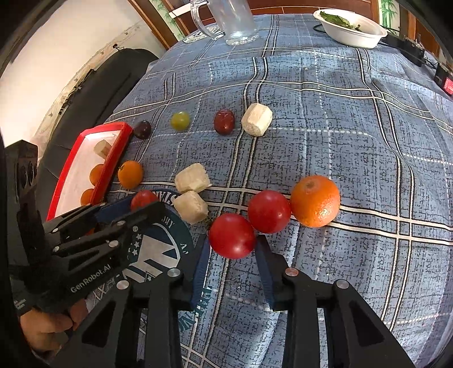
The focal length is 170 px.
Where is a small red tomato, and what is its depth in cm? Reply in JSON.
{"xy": [232, 235], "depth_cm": 11.0}
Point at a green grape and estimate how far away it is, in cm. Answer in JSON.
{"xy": [180, 122], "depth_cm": 19.1}
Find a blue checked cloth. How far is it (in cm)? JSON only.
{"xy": [365, 119], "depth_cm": 12.7}
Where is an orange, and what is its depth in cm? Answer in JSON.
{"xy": [315, 197], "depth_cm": 9.7}
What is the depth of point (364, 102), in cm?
13.2
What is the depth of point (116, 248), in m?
0.086
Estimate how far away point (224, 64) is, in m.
0.206
